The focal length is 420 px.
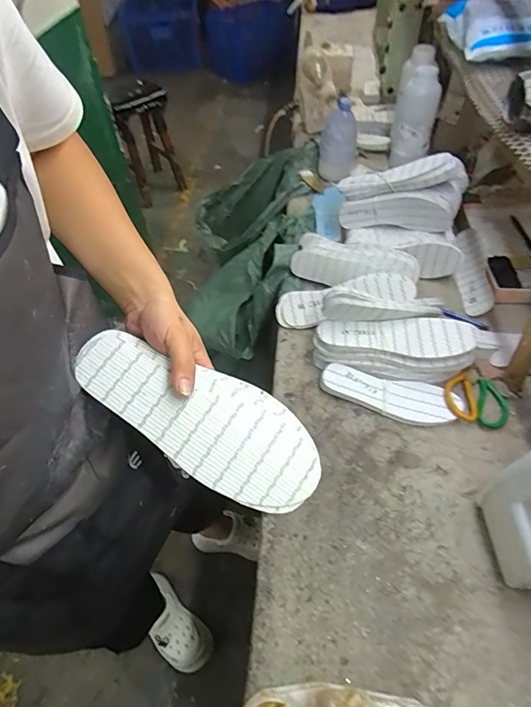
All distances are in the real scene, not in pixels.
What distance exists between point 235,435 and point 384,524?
341 mm

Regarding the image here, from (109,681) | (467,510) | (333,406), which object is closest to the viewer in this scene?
(467,510)

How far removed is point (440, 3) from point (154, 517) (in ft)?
4.55

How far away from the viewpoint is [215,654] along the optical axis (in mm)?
1046

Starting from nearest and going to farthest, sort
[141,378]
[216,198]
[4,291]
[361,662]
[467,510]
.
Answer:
[4,291]
[141,378]
[361,662]
[467,510]
[216,198]

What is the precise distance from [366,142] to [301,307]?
0.71 m

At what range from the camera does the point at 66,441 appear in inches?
14.65

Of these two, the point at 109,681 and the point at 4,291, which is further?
the point at 109,681

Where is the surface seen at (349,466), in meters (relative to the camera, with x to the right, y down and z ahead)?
(0.130, 0.177, 0.649)

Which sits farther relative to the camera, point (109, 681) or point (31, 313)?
point (109, 681)

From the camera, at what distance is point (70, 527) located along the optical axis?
1.319 feet

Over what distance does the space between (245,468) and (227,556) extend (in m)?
0.94

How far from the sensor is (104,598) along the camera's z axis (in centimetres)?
54.5

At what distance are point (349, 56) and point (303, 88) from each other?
0.39 m

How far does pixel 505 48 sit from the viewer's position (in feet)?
2.54

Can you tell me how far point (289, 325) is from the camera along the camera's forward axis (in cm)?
81.6

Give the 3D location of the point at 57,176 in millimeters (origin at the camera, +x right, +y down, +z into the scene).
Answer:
(-198, -169, 396)

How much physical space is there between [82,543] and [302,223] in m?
0.79

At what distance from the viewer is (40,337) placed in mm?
293

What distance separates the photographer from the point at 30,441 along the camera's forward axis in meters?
0.30

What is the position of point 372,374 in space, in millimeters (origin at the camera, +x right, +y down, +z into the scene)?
(187, 36, 728)

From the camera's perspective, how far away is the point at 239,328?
40.04 inches

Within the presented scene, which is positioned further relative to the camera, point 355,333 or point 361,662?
point 355,333
